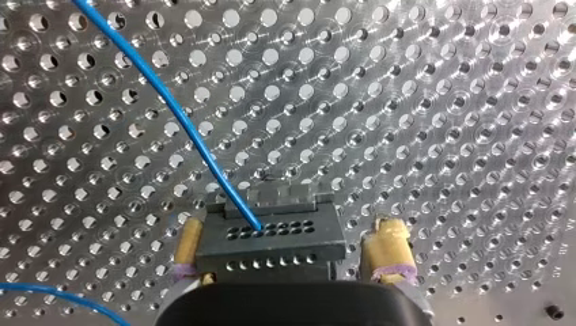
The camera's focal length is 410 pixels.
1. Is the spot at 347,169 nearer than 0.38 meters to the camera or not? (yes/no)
Yes
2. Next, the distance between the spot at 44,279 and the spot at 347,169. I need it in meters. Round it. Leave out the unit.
0.22
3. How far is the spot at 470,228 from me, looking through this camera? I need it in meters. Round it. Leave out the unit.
0.28
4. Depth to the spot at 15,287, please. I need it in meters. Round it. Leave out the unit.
0.27
